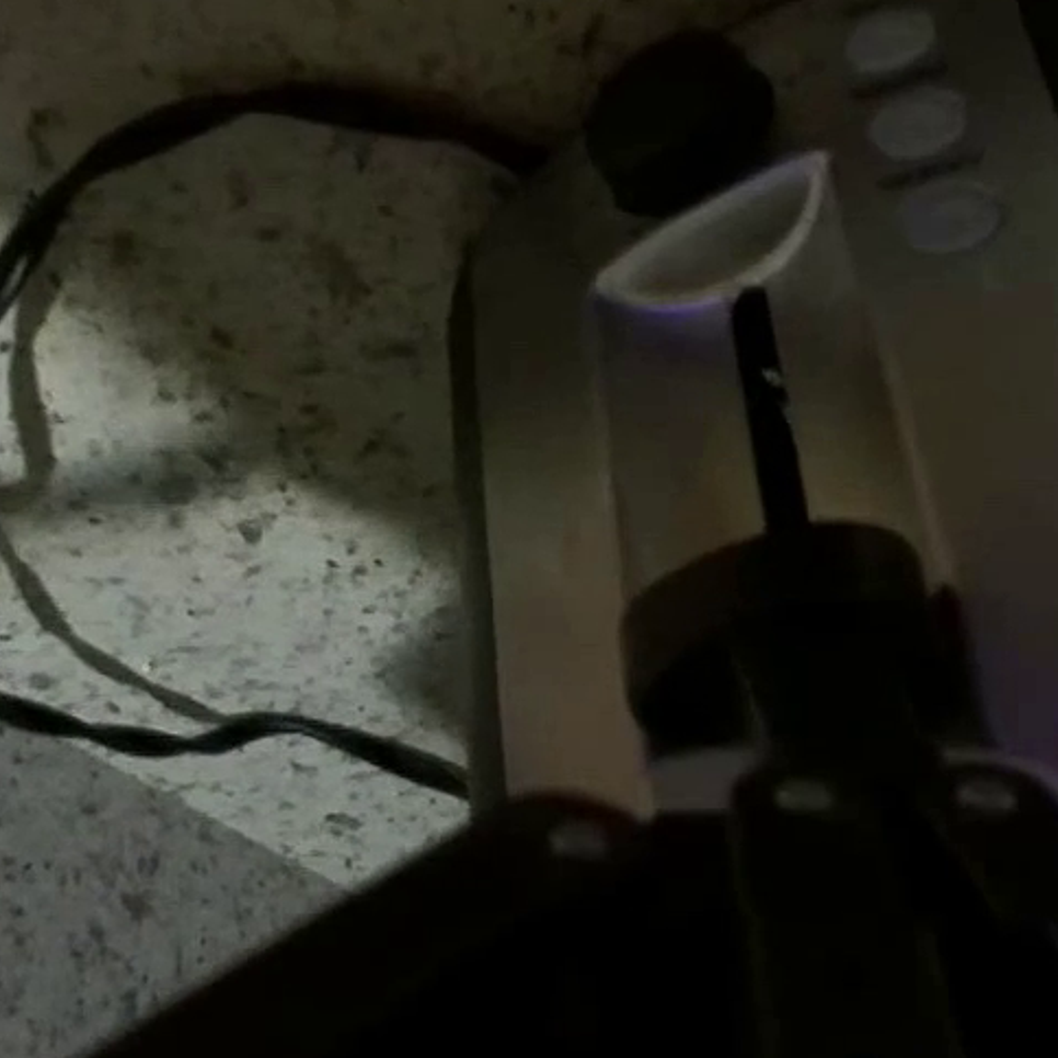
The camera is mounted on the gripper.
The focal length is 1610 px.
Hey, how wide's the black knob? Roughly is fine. 1 inch
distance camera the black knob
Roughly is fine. 9 inches
